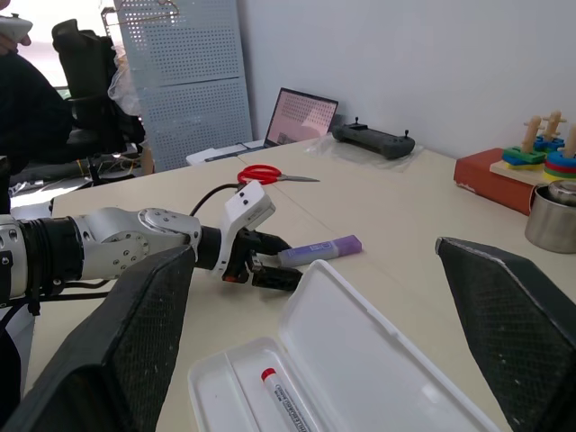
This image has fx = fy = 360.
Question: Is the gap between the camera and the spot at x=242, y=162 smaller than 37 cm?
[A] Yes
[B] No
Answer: [B]

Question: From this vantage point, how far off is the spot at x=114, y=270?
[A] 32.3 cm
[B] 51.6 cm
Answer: [A]

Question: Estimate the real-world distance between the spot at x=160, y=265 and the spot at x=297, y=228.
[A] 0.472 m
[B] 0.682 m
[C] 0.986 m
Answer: [A]

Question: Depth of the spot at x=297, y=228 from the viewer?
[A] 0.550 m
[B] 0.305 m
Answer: [A]

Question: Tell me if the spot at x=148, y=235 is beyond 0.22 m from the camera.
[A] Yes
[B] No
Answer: [A]

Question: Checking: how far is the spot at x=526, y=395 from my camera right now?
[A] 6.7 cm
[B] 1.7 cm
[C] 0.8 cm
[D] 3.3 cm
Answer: [A]

